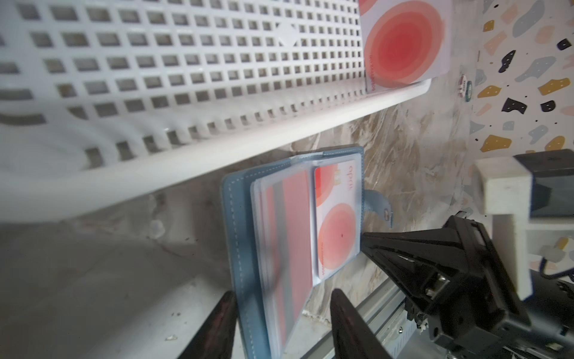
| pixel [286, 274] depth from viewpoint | 11.9 cm. |
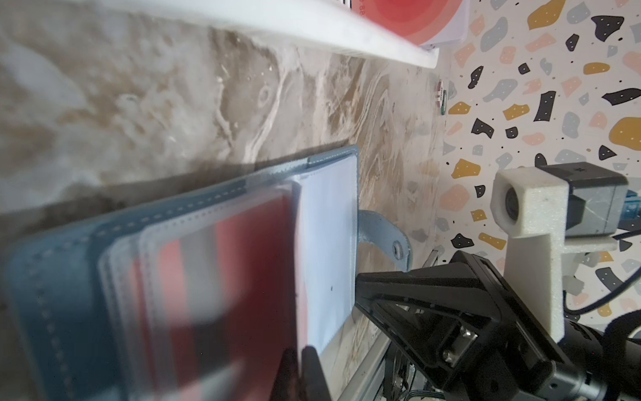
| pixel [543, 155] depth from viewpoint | 59.6 cm. |
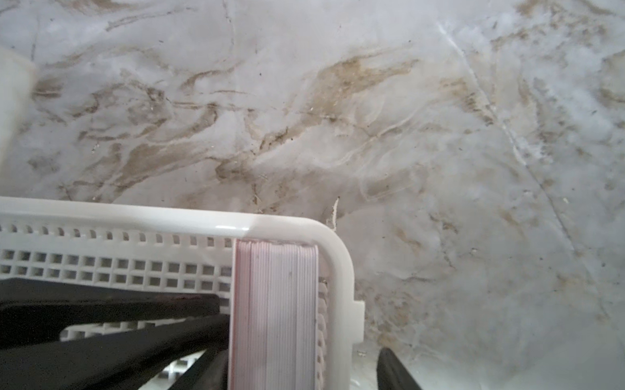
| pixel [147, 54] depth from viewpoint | 16.5 cm. |
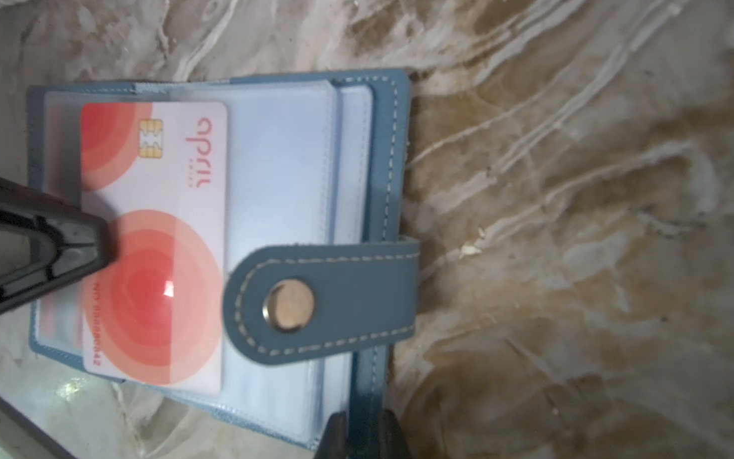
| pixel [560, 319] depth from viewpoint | 8.2 cm. |
